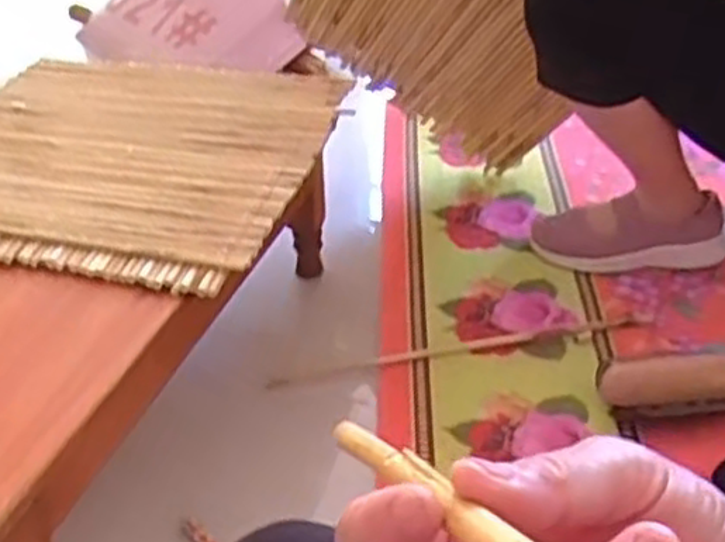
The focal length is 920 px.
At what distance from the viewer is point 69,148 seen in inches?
42.89

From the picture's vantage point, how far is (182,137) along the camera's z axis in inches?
42.66

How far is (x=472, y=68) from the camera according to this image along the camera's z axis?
1.351 m

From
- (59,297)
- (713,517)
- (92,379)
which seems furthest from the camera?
(59,297)

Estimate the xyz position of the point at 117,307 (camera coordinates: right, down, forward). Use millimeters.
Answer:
(-240, 36, 883)

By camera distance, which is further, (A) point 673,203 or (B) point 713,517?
(A) point 673,203

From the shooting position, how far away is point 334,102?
3.907 ft

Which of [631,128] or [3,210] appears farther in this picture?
[631,128]

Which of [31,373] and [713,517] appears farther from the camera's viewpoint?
[31,373]

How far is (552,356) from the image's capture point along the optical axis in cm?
113.1

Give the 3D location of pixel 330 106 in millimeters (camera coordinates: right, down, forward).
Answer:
(-42, -210, 1167)

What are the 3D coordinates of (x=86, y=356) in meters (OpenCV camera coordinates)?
(-0.257, 0.080, 0.838)

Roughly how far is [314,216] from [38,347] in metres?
0.476

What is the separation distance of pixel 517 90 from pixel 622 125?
261 mm

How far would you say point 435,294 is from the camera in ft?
4.055

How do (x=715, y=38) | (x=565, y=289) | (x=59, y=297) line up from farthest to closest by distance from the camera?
1. (x=565, y=289)
2. (x=715, y=38)
3. (x=59, y=297)

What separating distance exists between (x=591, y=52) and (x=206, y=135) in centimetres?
45.2

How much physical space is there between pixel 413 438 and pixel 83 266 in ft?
1.383

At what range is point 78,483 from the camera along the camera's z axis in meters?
0.754

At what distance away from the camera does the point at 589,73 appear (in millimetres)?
1060

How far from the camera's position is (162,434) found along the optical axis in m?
1.175

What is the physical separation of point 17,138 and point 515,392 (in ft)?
2.216

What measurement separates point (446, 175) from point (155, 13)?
60.4cm
